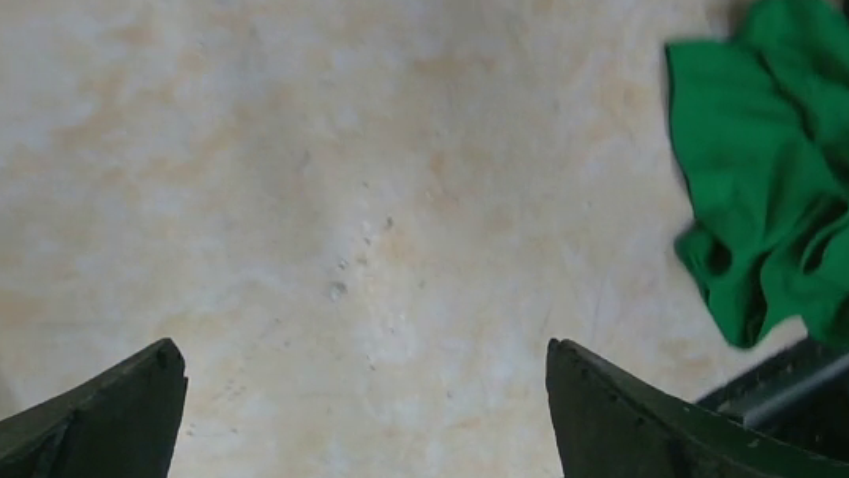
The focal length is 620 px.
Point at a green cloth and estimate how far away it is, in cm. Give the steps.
Position in the image: (762, 102)
Opposite edges: (762, 0), (762, 336)
Size in pixels = 336 - 0 = 336 px
Actual size ~ 20.9 cm
Distance from the camera = focal length * actual size / size in pixels = 620 * 20.9 / 336 = 38.6 cm
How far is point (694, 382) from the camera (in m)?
0.413
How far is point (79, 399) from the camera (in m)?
0.105
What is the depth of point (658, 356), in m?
0.397
